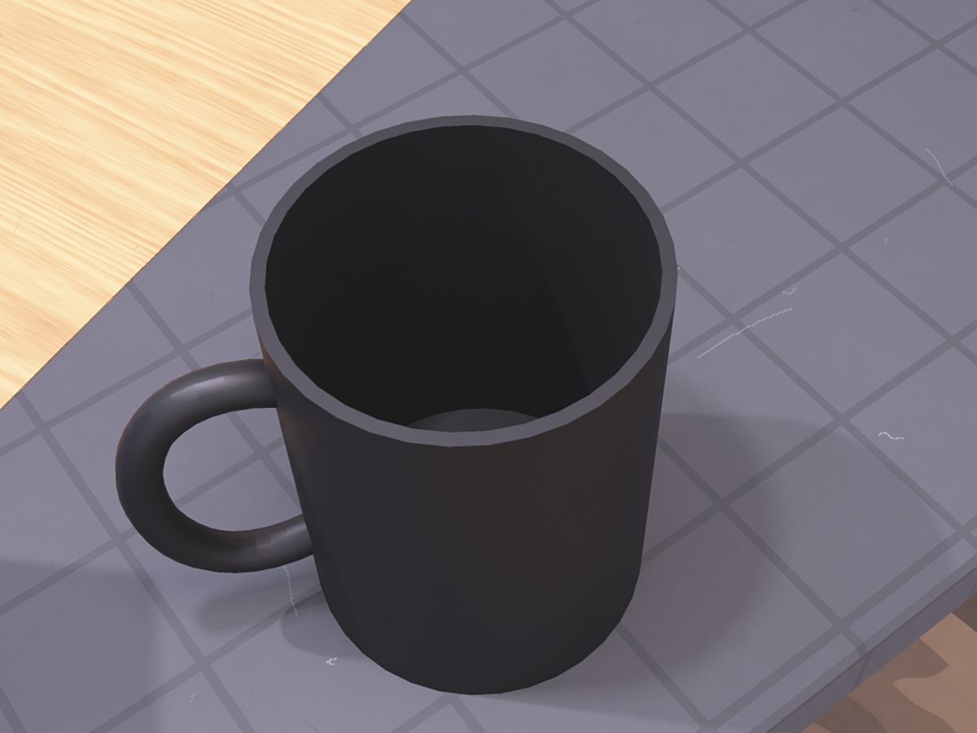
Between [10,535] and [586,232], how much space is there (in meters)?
0.173

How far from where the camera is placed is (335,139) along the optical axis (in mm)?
455

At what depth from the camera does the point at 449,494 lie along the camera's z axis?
270mm

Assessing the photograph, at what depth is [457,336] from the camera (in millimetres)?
362

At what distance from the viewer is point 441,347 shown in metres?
0.365

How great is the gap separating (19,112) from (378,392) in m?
0.180

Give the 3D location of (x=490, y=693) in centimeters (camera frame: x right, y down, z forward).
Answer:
(0.0, 7.8, 34.5)

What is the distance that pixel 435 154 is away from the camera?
1.014ft

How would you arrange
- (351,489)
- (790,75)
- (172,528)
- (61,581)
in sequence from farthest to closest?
(790,75) > (61,581) > (172,528) > (351,489)

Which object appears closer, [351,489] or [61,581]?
[351,489]

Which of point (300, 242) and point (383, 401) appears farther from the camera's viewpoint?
point (383, 401)

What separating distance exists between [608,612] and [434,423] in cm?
7.6

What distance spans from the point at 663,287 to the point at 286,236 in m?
0.077

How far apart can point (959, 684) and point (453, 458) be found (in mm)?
1184

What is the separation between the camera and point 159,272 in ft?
1.393

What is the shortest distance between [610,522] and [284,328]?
7.9 centimetres

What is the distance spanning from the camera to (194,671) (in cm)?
35.0

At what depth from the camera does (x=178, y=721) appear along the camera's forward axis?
1.126ft

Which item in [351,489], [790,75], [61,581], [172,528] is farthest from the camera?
[790,75]

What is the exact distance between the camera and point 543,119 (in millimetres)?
458

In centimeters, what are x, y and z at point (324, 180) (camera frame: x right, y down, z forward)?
(-3.4, -3.8, 29.8)

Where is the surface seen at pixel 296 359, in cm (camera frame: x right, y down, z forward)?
(-4.2, -0.2, 31.6)

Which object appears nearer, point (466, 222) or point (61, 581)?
point (466, 222)
